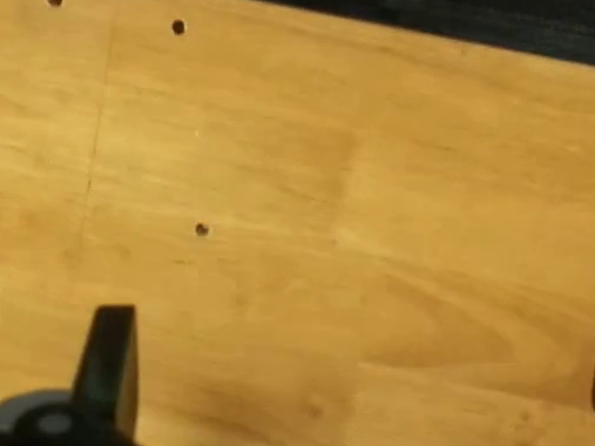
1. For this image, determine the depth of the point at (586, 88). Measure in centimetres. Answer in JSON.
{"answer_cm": 54}
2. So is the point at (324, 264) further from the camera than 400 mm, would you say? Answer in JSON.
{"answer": true}
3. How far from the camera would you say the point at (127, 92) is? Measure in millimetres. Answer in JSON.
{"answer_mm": 542}
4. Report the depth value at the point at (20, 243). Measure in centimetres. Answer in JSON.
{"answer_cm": 57}
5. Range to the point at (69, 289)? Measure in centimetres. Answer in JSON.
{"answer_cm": 57}
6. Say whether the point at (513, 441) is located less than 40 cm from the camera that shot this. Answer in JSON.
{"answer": false}
